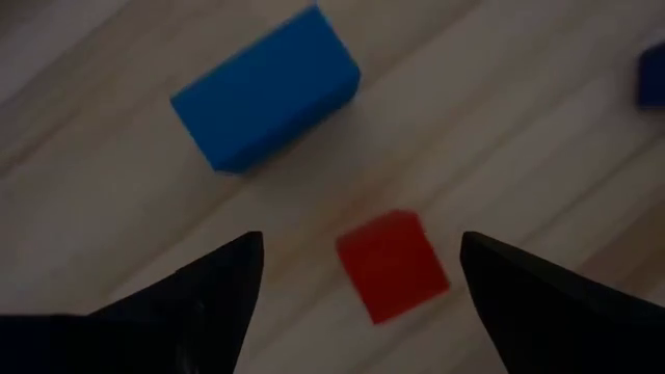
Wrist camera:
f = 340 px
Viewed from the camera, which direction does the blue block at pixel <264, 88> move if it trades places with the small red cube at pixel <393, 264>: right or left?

right

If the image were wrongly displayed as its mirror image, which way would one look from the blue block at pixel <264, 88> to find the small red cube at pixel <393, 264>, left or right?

left

